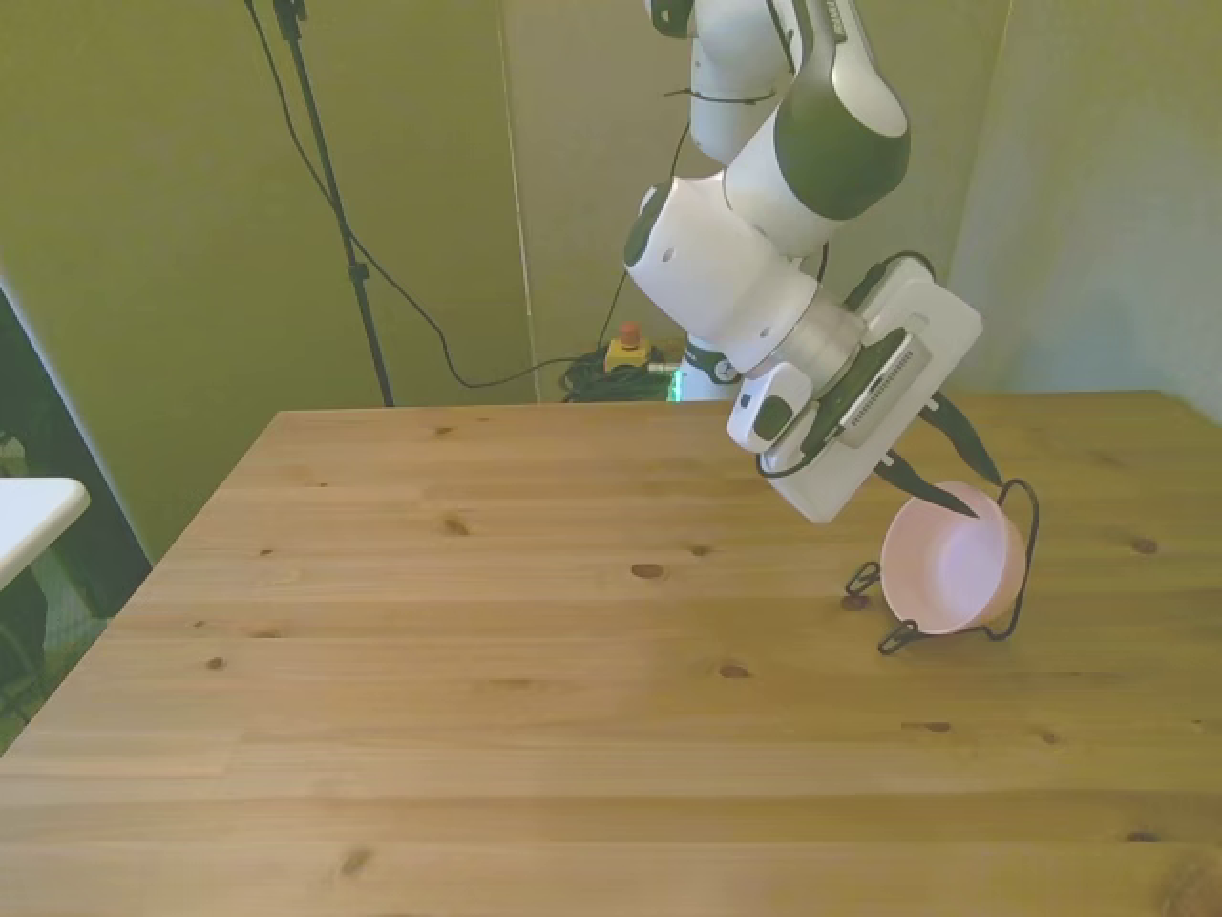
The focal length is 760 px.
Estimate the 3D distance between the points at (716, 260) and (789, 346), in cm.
7.8
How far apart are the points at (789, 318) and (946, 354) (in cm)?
13.1
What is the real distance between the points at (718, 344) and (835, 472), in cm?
13.2
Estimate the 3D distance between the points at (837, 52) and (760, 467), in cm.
29.4
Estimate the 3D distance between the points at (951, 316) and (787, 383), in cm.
13.6
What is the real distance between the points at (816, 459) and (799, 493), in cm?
2.9
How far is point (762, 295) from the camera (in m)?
0.523
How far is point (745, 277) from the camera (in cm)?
51.8
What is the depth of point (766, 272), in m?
0.523
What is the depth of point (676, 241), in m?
0.514
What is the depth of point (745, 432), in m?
0.558
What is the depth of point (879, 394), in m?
0.562
